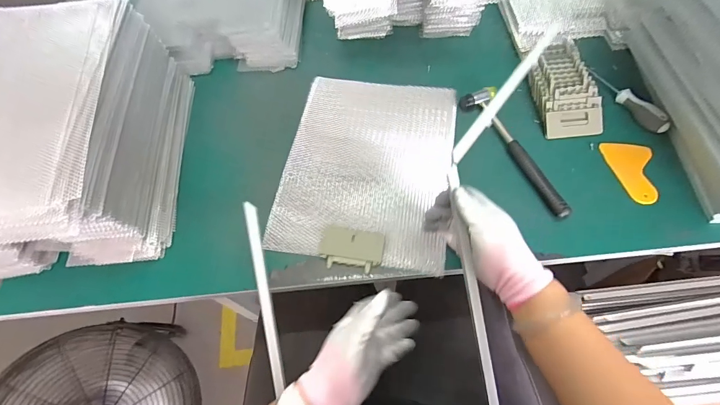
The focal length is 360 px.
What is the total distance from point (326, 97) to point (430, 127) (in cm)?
18.5

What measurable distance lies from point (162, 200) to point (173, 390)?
0.65 meters

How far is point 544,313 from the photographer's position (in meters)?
0.37

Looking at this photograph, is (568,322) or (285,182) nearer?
(568,322)

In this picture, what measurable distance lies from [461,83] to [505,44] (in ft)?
0.39

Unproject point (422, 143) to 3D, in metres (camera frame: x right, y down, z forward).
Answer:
(0.099, -0.094, 0.573)

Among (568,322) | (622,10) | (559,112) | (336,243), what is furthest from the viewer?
(622,10)

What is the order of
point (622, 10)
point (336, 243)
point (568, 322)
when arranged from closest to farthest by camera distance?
1. point (568, 322)
2. point (336, 243)
3. point (622, 10)

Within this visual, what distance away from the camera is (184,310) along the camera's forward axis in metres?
1.12

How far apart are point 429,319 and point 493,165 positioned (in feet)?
0.84

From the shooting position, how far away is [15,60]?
0.51 meters

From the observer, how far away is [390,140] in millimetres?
579

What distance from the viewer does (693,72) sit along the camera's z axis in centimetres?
47.8

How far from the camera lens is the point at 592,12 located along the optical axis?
2.123 ft

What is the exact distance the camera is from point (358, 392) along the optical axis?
0.38m

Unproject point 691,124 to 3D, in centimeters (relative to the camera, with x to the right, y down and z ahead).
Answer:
(45.5, -10.8, 49.7)

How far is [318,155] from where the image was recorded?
0.57 m

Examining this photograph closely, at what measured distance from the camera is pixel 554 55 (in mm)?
608

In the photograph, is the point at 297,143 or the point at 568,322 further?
the point at 297,143

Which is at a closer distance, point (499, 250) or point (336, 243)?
point (499, 250)

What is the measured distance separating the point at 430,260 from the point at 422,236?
0.04m

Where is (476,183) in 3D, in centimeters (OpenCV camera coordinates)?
(16.8, -2.7, 52.5)

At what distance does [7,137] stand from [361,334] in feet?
1.89
